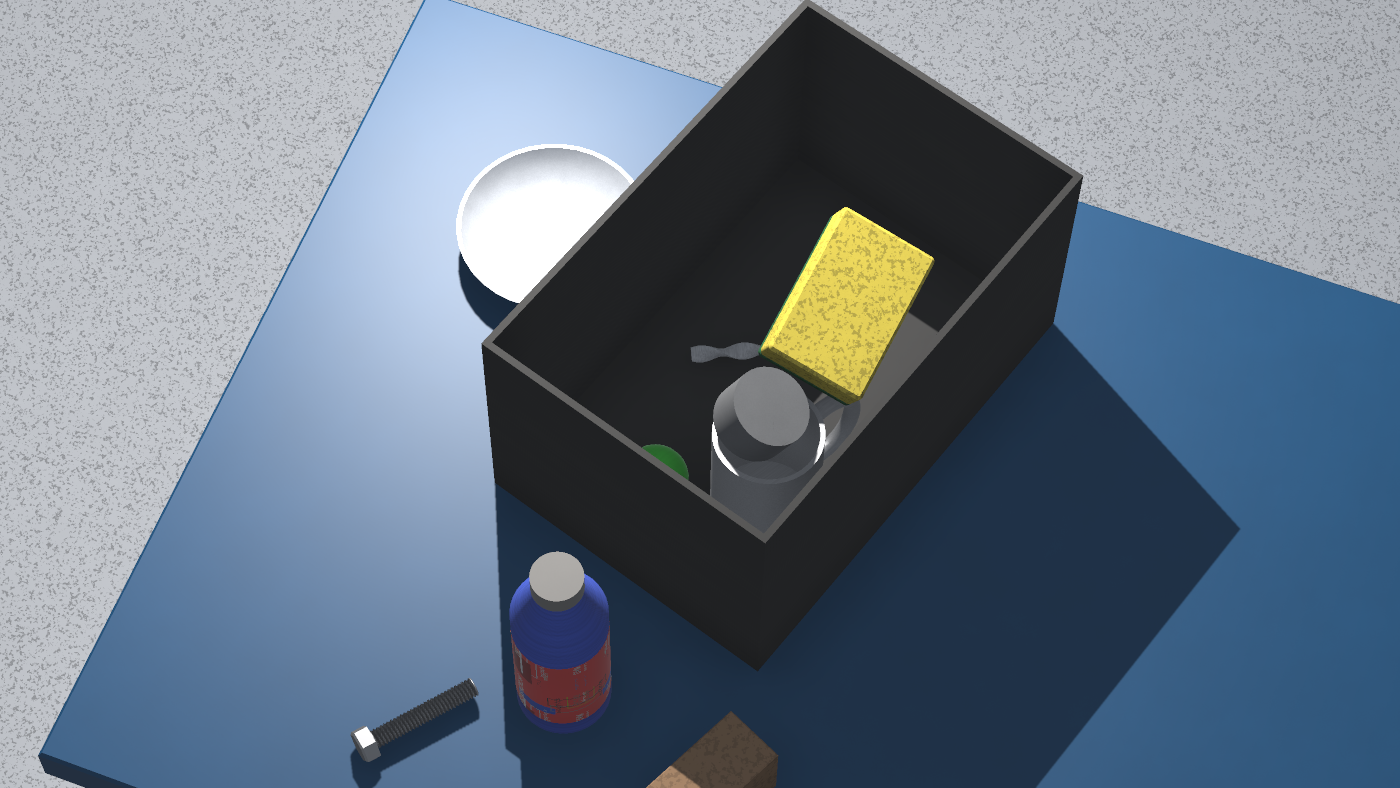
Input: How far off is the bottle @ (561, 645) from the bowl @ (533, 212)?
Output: 37 cm.
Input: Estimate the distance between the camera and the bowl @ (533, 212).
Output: 212 cm.
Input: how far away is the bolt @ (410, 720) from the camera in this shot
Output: 194 cm.
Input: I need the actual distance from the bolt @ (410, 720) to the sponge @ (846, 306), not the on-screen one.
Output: 35 cm.
